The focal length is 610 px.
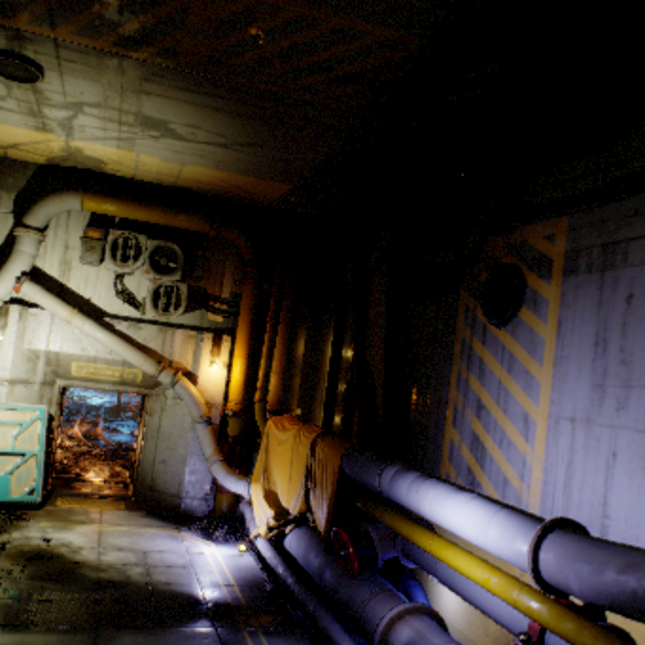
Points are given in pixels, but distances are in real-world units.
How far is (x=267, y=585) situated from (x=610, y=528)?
5329 millimetres

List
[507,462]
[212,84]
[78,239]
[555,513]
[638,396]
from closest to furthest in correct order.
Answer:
[638,396] → [555,513] → [507,462] → [212,84] → [78,239]

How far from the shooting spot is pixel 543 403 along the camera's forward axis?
713 centimetres

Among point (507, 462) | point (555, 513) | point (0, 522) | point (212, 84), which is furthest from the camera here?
point (0, 522)

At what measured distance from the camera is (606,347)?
6416 millimetres

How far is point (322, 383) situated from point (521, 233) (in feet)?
22.9

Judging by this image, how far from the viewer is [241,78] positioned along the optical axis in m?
7.95

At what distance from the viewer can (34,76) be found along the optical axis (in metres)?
8.31

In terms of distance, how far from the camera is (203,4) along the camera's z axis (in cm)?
638

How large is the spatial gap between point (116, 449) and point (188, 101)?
1282cm

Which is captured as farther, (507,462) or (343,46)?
(507,462)

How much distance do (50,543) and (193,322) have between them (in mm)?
5600

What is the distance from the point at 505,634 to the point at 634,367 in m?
3.44

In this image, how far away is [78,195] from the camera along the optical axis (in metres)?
12.3

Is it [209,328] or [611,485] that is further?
[209,328]

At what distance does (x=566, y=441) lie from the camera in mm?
6715

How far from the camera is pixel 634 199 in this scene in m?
6.38

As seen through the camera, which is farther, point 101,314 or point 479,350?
point 101,314

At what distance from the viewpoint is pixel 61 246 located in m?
12.8

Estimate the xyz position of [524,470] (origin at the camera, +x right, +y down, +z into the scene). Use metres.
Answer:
(2.33, 1.72, 7.25)

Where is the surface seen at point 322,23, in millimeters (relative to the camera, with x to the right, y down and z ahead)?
(-19, -3196, 6550)

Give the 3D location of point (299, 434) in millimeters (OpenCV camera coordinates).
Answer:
(-444, 2059, 11115)

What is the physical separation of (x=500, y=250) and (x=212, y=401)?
24.5ft
